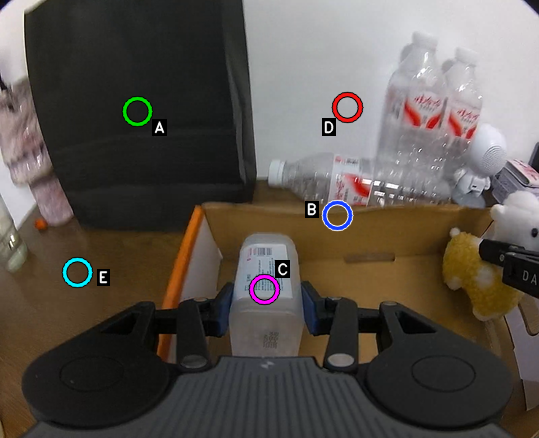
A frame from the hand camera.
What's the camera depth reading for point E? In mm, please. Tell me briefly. Around 242 millimeters.
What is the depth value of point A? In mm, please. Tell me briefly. 192 millimeters, roughly.
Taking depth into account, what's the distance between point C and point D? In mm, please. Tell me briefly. Looks like 273 millimeters.
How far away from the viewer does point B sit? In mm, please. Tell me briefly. Depth: 210 millimeters.
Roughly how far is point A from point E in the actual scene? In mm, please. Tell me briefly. About 207 millimeters apart.
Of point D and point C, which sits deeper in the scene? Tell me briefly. Point D, by depth.
